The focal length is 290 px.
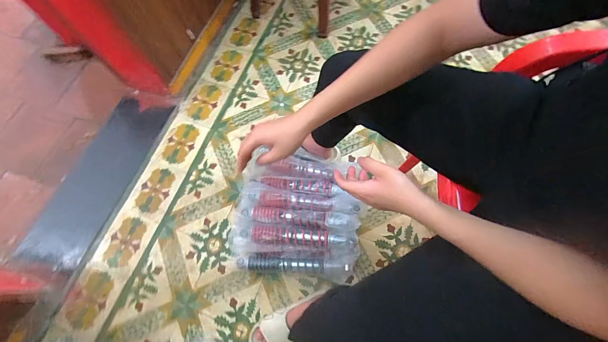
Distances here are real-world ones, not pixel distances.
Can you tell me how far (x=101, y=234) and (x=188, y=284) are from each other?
1.254ft

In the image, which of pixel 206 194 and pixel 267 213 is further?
pixel 206 194

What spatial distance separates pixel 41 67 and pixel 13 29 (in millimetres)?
188

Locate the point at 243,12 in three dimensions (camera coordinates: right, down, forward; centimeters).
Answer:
(-27.8, -72.9, 132.9)

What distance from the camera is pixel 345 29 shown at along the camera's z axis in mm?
1275

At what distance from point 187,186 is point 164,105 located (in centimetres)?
37.8

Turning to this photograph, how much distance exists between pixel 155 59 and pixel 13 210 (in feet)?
2.95

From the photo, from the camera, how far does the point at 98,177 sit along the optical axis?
1101mm

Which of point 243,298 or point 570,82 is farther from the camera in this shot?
point 243,298

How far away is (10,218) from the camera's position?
119.2 centimetres

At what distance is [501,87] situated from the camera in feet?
1.71

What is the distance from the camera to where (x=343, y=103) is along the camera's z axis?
45.7 centimetres

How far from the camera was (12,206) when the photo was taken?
1219 mm

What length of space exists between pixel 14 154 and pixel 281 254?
51.36 inches

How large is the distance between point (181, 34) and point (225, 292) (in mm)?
942

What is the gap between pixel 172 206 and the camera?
1035 mm

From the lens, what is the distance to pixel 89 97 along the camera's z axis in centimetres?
132.4

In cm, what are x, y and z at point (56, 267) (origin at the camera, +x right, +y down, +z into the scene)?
(-80.6, 31.4, 94.0)

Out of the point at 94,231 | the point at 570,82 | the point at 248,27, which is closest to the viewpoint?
the point at 570,82

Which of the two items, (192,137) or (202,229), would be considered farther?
(192,137)

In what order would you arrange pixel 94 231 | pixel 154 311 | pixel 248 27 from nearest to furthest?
pixel 154 311
pixel 94 231
pixel 248 27

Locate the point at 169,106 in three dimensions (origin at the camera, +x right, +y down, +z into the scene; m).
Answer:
(-0.554, -0.264, 1.190)

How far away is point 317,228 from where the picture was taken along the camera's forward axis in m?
0.90
